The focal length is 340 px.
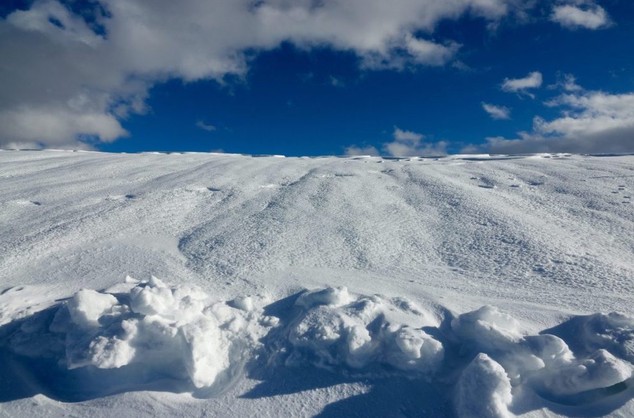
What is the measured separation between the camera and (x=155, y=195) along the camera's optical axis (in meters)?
4.01

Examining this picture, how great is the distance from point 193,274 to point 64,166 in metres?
5.20

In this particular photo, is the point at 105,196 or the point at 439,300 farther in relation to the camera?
the point at 105,196

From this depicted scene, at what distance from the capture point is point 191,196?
13.3 ft

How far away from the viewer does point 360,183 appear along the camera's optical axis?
471 cm

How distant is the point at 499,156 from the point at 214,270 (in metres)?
8.67

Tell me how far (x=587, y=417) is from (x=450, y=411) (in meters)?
0.54

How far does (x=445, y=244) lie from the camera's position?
283cm

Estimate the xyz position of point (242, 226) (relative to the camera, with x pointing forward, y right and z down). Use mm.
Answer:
(3157, -695, 166)

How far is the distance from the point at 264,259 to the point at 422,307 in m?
1.17

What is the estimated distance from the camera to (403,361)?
1.59 m

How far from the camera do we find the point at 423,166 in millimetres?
6365

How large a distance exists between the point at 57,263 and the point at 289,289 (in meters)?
1.72

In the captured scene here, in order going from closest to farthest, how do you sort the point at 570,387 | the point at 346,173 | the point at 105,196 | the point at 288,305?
the point at 570,387
the point at 288,305
the point at 105,196
the point at 346,173

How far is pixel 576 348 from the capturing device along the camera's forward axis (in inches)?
65.2

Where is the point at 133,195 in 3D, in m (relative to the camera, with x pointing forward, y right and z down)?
(4.07, -2.20, -0.16)

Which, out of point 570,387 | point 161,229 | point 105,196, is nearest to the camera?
point 570,387

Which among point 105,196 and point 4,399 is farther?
point 105,196

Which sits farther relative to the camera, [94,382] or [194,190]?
[194,190]

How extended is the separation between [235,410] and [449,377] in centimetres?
97

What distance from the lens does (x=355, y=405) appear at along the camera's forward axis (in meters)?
1.45

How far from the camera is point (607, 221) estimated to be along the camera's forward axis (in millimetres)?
3177

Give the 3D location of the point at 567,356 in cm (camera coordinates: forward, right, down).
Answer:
(154, 113, 67)
